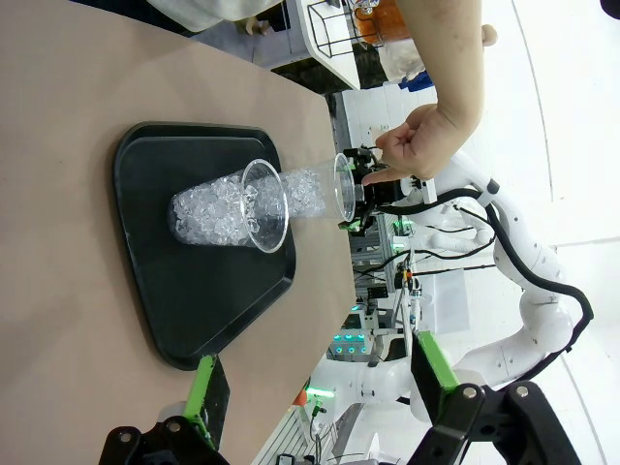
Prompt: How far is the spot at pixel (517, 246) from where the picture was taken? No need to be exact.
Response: 24 inches

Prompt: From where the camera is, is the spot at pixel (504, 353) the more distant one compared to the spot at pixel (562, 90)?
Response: no

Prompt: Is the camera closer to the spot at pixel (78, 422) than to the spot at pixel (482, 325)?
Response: yes

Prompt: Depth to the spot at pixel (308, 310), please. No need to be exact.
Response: 27 inches

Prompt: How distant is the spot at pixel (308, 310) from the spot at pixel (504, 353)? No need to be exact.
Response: 18 inches

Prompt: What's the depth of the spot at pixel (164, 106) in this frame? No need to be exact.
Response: 14 inches

